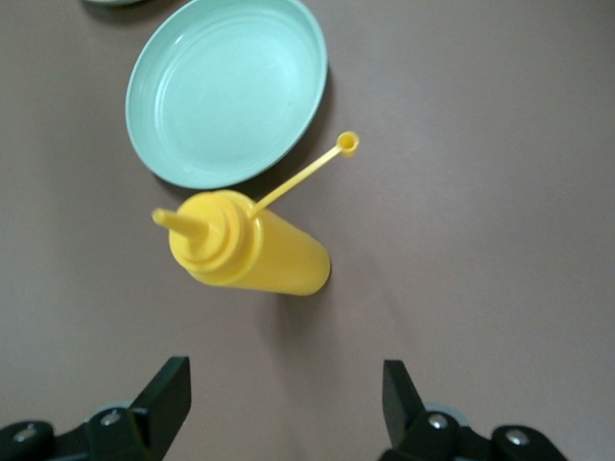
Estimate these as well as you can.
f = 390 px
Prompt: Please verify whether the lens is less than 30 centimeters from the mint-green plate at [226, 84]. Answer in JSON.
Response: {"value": false}

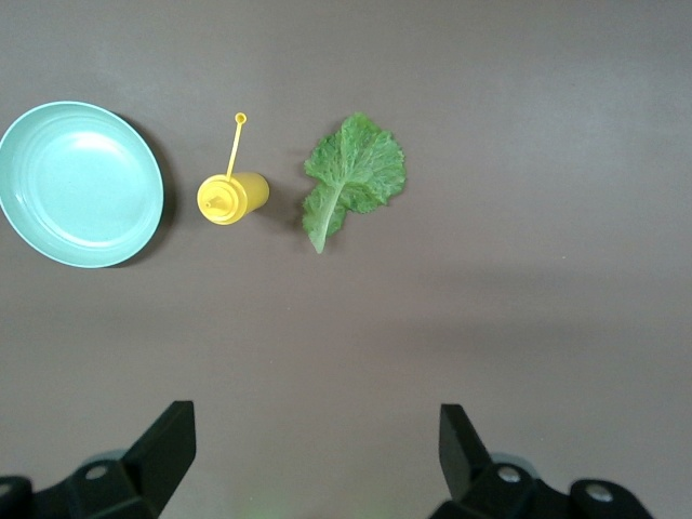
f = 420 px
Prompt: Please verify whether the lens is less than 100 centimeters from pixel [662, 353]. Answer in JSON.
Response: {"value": true}

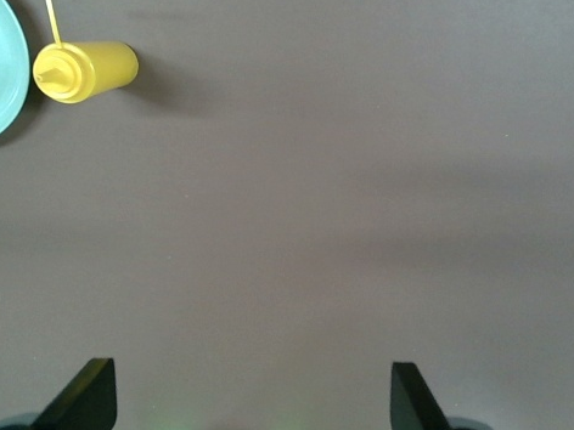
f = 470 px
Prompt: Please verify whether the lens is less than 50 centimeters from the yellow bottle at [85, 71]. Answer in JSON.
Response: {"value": true}

